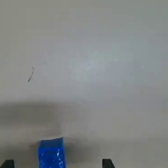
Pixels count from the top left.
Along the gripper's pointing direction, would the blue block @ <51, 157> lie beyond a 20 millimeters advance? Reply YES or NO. YES
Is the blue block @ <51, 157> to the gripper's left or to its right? Left
